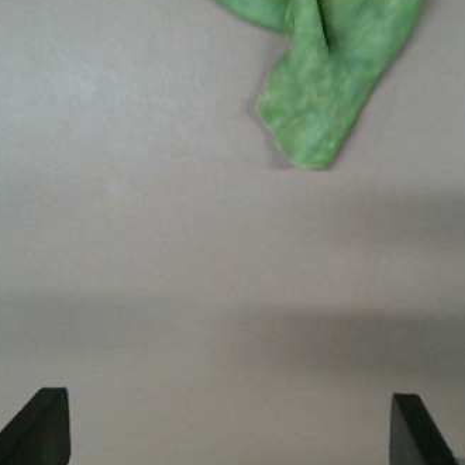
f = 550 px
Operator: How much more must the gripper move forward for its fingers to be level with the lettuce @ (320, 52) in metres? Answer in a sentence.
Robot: Moving straight along its axis, the tool tip reaches the level of the lettuce @ (320, 52) after 0.138 meters.
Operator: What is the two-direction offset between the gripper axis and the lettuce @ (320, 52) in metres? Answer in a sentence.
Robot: Lining up the fingers on the lettuce @ (320, 52) means moving them 0.040 meters to the right and 0.136 meters up.
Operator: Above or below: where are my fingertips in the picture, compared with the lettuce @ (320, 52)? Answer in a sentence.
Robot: In the picture, the fingertips are below the lettuce @ (320, 52).
